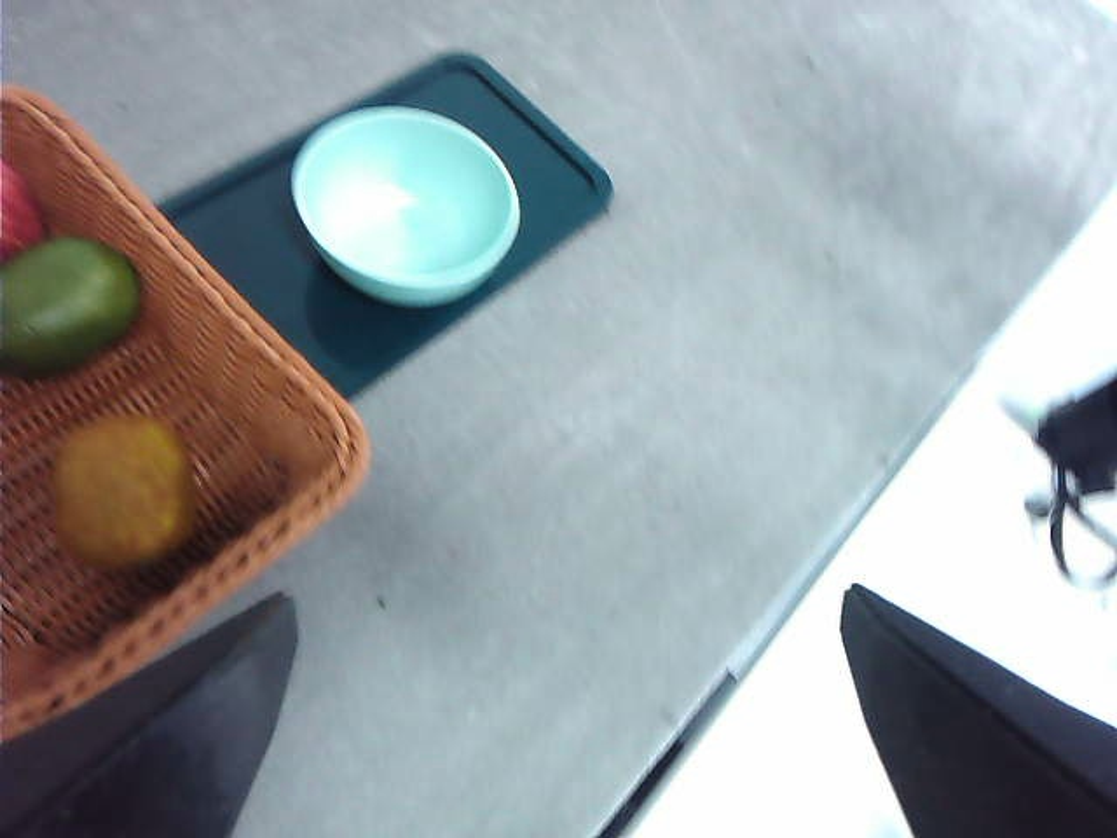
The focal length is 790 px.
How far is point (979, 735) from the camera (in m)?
0.087
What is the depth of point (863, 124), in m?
0.642
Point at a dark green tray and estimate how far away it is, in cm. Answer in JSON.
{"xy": [238, 217], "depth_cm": 47.5}
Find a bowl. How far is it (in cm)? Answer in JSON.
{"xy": [405, 199], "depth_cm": 49.8}
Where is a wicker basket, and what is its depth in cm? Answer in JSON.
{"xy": [276, 444], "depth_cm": 40.0}
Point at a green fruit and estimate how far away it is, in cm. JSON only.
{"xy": [67, 288], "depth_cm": 37.1}
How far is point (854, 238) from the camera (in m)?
0.587
